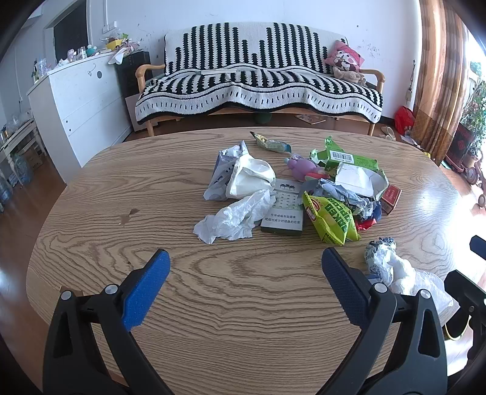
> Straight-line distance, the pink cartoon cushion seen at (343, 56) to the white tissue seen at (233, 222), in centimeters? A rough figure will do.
162 cm.
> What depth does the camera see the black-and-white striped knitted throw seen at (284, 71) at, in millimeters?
1046 mm.
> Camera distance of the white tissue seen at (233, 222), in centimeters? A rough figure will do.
22 cm.
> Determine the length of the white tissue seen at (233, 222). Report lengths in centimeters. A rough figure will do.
11 cm.
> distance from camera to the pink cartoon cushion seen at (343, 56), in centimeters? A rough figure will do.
102 cm.
